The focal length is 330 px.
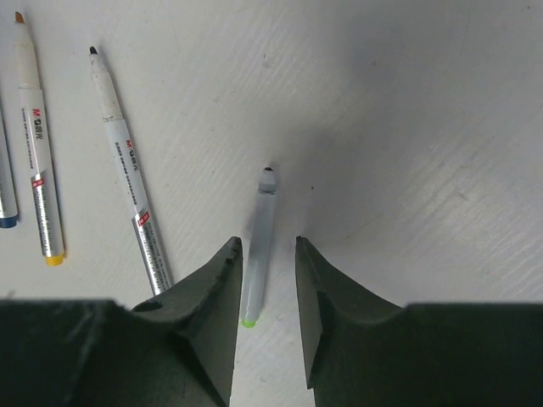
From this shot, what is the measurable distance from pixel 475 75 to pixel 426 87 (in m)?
0.02

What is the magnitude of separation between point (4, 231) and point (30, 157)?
0.236 ft

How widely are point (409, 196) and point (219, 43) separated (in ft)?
0.32

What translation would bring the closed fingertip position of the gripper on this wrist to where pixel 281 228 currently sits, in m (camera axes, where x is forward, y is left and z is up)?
(0.003, -0.005, 0.007)

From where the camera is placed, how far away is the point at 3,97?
0.571 feet

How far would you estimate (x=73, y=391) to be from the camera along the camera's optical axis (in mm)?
30

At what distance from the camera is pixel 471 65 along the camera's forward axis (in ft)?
0.37

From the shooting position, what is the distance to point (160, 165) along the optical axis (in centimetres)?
16.0

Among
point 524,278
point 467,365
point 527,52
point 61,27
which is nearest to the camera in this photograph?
point 467,365

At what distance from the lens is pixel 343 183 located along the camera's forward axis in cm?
13.7

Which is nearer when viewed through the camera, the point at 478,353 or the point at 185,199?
the point at 478,353

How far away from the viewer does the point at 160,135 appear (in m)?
0.15

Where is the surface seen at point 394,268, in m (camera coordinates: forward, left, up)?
(0.143, -0.053, -0.027)

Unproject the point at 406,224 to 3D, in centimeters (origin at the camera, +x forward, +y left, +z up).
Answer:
(13.5, -5.5, -0.8)

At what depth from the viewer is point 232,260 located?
11.2cm

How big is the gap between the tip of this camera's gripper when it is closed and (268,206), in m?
0.02

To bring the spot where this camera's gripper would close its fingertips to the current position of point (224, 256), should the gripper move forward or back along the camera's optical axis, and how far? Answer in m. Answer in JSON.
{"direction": "back", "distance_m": 0.033}

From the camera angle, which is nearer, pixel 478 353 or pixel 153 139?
pixel 478 353

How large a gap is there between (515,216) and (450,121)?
1.72 inches

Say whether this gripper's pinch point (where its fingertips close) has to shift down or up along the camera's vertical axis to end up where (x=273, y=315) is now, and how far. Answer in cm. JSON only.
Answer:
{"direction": "down", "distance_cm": 3.8}

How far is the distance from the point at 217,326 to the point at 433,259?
9.8 centimetres

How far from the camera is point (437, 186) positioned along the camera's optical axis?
0.13 metres

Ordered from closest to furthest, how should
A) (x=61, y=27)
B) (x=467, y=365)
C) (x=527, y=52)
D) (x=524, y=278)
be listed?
(x=467, y=365) < (x=527, y=52) < (x=524, y=278) < (x=61, y=27)

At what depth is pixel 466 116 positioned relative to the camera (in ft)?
0.38

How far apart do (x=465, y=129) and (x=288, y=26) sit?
2.98 inches

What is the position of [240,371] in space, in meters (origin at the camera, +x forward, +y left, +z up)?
(0.189, 0.019, -0.095)
